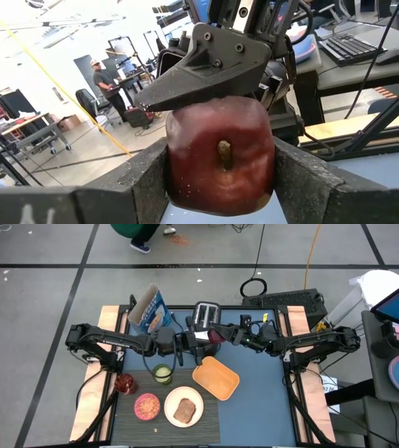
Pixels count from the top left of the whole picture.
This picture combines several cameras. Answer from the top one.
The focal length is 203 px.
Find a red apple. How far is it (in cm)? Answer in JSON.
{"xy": [220, 148], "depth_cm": 8.1}
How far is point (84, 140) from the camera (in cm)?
468.8
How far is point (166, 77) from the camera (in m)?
0.108
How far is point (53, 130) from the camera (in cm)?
449.9
